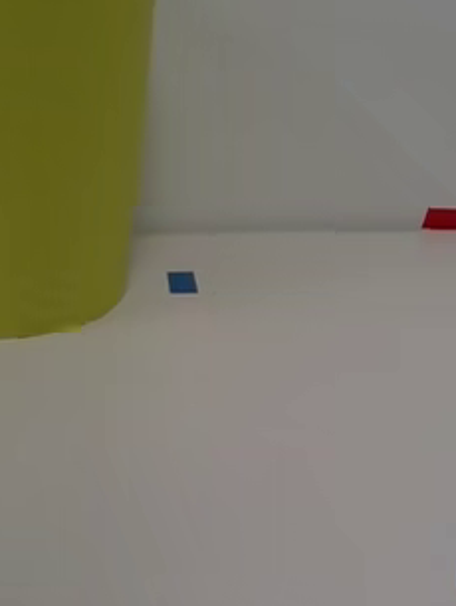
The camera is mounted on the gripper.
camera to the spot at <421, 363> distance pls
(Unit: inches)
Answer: 18.0 inches
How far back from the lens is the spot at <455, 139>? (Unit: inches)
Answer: 25.8 inches
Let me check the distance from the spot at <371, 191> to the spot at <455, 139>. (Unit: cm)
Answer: 7.8 centimetres
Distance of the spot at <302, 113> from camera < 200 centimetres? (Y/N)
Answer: Y
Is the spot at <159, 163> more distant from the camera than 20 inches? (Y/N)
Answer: Y
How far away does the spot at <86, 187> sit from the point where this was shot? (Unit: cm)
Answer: 44.0 centimetres
